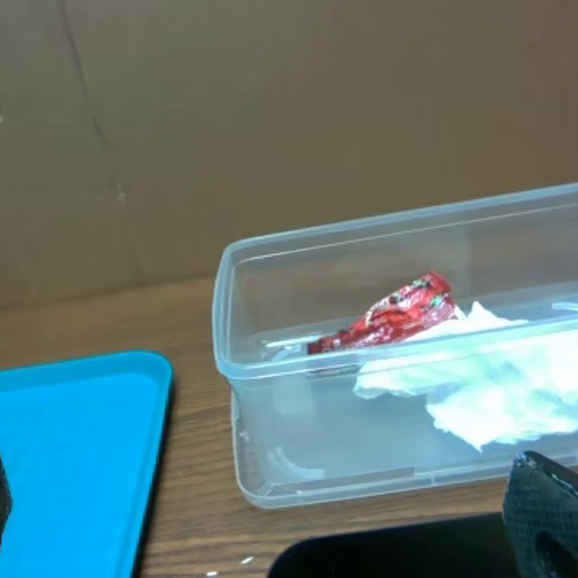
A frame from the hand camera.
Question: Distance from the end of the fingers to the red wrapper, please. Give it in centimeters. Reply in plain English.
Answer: 34 centimetres.

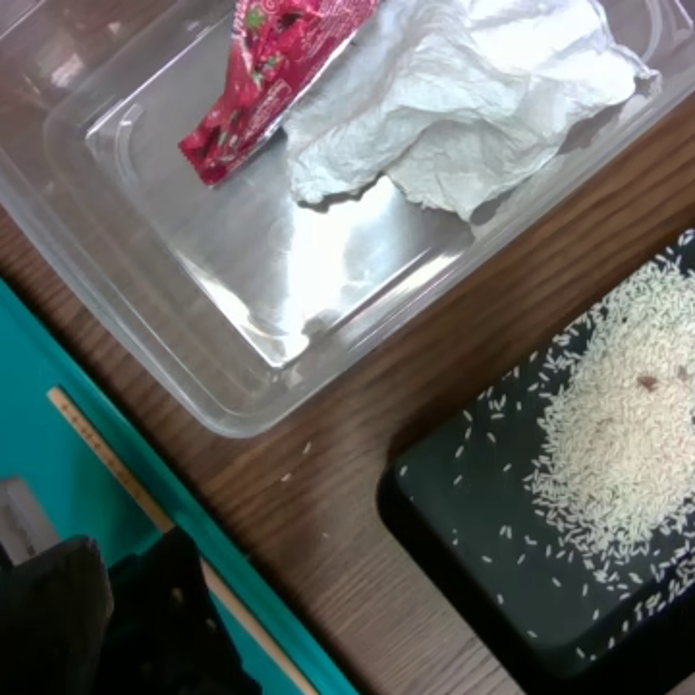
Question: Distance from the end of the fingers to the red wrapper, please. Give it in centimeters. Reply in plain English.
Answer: 27 centimetres.

